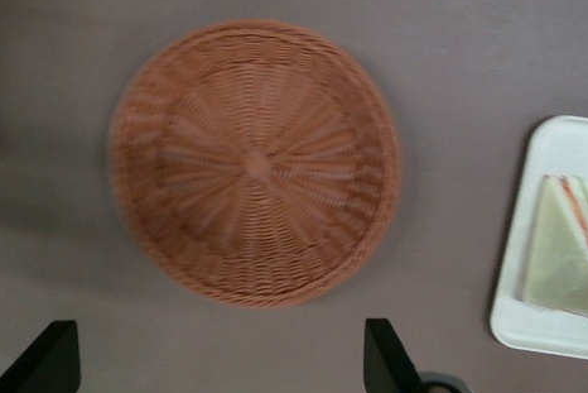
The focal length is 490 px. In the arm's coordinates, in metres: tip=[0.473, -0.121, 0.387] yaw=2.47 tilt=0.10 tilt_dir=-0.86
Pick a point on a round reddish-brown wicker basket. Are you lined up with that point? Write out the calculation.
Round reddish-brown wicker basket: pixel (256, 161)
Going straight down, the gripper lands at: (303, 161)
Error right in the image ≈ -0.051 m
Error up in the image ≈ 0.000 m
Image right, in the arm's axes = (cos(yaw), sin(yaw)) = (cos(2.47), sin(2.47)) = (-0.783, 0.622)
Image up, in the arm's axes = (-sin(yaw), cos(yaw)) = (-0.622, -0.783)
Move = error right × image right + error up × image up = -0.051 × (-0.783, 0.622) + 0.000 × (-0.622, -0.783) = (0.040, -0.032) m
New position = tip + move = (0.473, -0.121) + (0.040, -0.032) = (0.513, -0.153) m
Distance to move = √(0.040² + (-0.032)²) = 0.051 m
Lined up (within 0.02 m)? 0.051 ≥ 0.02, so no
